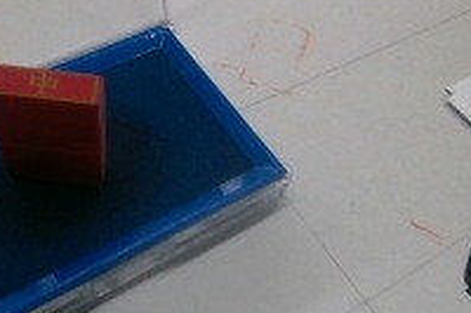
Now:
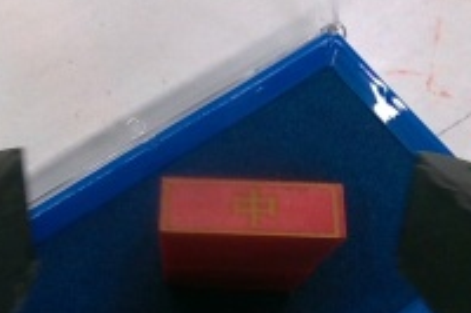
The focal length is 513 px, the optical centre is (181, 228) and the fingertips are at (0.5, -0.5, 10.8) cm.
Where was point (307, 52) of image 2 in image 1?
[142, 37]
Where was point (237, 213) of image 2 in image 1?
[32, 85]
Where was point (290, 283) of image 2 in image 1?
[97, 178]
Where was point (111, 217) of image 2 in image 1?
out of view
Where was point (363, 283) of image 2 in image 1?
[156, 187]
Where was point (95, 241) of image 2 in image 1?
out of view
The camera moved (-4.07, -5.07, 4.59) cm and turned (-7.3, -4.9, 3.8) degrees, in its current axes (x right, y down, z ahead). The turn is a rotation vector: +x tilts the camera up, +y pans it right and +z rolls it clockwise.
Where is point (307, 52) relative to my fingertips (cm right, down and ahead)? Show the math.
Same point in image 1: (142, 37)
Lens distortion: small
Corrected for the turn = (142, 37) rotated by (7.3, 4.9, -3.8) degrees = (169, -39)
Shift in x = 169 - 307 = -138 px
Pixels from centre = 169 - 181 = -12 px
Depth = (focal length · move right - pixels from centre · move ahead) / shift = (513 · (-4.07) - (-12) · 4.59) / (-138) = (-2087.91 - (-55.08)) / (-138) = -2032.83 / (-138) = 14.7 cm
Right of the camera = (x - centre x) · depth / focal length = (307 - 181) · 14.7 / 513 = 3.6 cm
Down from the camera = (y - centre y) · depth / focal length = (52 - 228) · 14.7 / 513 = -5.0 cm
From the fingertips = (right, down, depth) - fingertips = (3.6, -5.0, 14.7) - (0.5, -0.5, 10.8) = (3.1, -4.5, 3.9) cm
Would closing now pinch that exact spot? no
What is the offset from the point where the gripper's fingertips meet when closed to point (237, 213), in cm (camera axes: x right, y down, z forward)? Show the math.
Same point in image 1: (32, 85)
Lens distortion: small
Corrected for the turn = (32, 85) rotated by (7.3, 4.9, -3.8) degrees = (62, 25)
Shift in y = 25 - 213 = -188 px
Pixels from centre = 25 - 228 = -203 px
Depth = (focal length · move down - pixels from centre · move ahead) / shift = (513 · (-5.07) - (-203) · 4.59) / (-188) = (-2600.91 - (-931.77)) / (-188) = -1669.14 / (-188) = 8.9 cm
Right of the camera = (x - centre x) · depth / focal length = (237 - 181) · 8.9 / 513 = 1.0 cm
Down from the camera = (y - centre y) · depth / focal length = (213 - 228) · 8.9 / 513 = -0.3 cm
From the fingertips = (right, down, depth) - fingertips = (1.0, -0.3, 8.9) - (0.5, -0.5, 10.8) = (0.5, 0.2, -1.9) cm
Would closing now pinch that exact spot? yes
